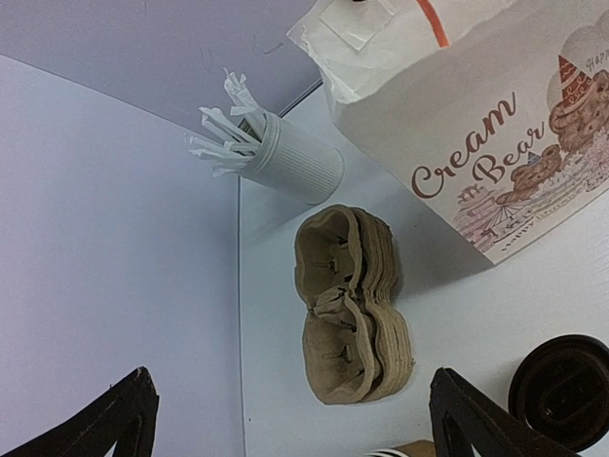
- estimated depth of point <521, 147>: 16.7 centimeters.
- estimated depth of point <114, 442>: 6.9 centimeters.
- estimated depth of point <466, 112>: 14.3 centimeters.
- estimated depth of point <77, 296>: 44.5 centimeters.
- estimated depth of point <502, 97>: 13.7 centimeters.
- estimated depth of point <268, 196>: 66.1 centimeters.
